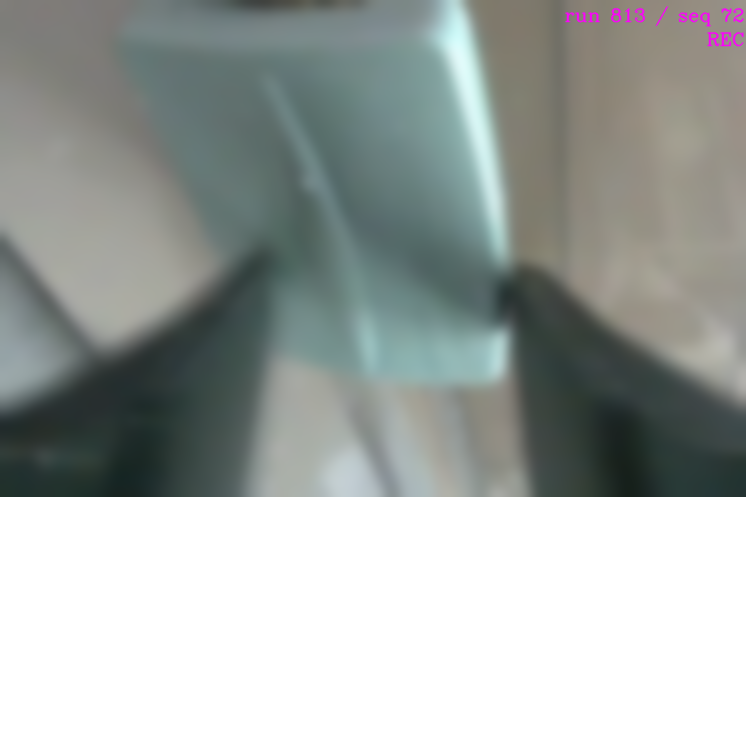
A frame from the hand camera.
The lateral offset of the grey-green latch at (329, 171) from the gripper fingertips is 0.008 m left.
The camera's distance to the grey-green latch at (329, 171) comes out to 0.121 m.
